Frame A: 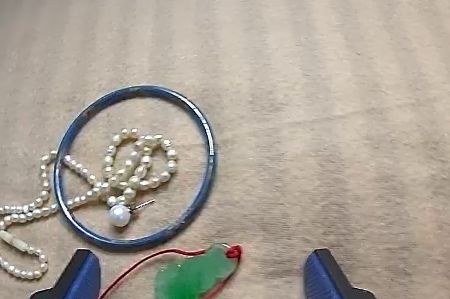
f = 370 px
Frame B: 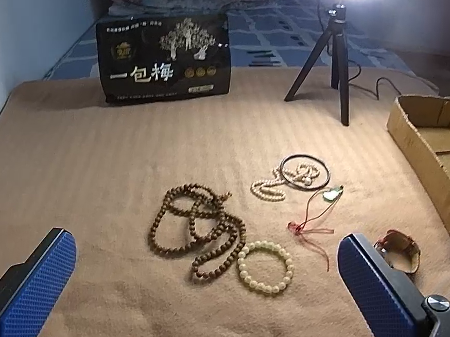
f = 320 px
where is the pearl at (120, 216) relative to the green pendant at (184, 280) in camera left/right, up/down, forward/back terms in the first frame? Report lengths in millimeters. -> Left 25 millimetres / up 22 millimetres / forward 11 millimetres.
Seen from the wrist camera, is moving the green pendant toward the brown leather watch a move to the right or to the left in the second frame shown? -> Right.
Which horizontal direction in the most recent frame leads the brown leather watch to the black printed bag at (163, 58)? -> Left.
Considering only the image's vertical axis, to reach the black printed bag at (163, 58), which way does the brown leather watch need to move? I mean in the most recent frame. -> Up.
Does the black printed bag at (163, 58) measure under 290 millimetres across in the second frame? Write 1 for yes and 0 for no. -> 1
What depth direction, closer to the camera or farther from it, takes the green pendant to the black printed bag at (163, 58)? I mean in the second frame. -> Farther.
